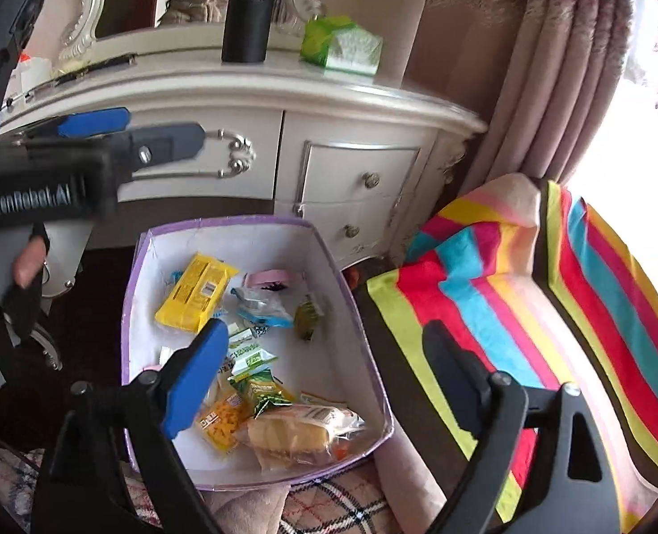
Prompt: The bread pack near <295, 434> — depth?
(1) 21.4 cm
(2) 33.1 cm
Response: 1

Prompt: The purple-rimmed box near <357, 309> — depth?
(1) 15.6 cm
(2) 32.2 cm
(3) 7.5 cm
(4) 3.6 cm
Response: 2

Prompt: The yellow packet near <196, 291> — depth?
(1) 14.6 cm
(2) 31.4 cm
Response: 2

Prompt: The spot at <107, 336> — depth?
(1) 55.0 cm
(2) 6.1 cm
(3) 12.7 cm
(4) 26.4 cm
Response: 1

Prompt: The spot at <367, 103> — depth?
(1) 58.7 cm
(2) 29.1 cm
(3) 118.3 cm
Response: 2

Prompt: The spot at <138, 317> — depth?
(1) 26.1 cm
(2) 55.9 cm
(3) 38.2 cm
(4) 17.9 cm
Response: 1

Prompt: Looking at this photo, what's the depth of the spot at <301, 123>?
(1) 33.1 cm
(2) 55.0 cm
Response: 1

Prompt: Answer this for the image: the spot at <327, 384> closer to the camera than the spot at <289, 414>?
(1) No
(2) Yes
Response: 1

